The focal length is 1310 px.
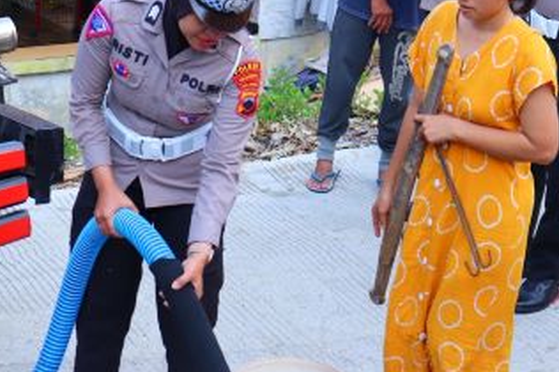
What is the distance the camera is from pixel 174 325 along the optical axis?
412 cm

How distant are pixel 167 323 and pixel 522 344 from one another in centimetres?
201

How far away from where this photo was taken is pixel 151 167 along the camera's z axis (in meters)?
4.01

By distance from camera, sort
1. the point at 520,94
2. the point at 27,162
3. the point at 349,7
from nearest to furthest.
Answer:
the point at 520,94
the point at 27,162
the point at 349,7

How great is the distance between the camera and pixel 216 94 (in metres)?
3.97

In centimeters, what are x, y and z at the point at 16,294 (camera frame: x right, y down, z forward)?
(-115, 48, 568)

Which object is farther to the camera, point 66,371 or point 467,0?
point 66,371

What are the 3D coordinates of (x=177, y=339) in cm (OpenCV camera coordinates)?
(-33, 50, 425)

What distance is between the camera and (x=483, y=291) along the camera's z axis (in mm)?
3989

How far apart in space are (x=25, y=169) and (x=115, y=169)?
3.03 ft

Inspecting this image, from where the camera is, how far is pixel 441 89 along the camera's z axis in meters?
3.97

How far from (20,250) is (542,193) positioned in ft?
7.92

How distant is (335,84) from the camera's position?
23.0 feet

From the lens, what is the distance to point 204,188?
393 cm

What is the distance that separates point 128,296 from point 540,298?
8.10 ft

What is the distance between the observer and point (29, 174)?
487cm

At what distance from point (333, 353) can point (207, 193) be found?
1719 millimetres

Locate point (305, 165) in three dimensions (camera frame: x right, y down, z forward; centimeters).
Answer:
(15, -12, 752)

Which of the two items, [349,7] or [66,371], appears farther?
[349,7]

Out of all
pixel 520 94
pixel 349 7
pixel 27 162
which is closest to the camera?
pixel 520 94

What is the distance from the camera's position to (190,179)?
405cm

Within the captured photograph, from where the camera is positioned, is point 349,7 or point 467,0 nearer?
point 467,0

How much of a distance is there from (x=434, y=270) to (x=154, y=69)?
1.05 m
